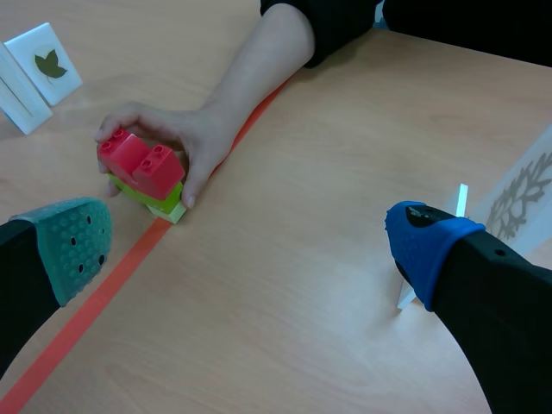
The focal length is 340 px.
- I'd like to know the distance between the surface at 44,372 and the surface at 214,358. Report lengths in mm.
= 145
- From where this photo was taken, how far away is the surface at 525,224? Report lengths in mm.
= 241
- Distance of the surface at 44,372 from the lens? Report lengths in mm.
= 285
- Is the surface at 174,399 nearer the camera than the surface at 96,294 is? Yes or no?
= yes
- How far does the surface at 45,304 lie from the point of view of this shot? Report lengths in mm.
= 85
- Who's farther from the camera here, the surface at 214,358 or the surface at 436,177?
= surface at 436,177
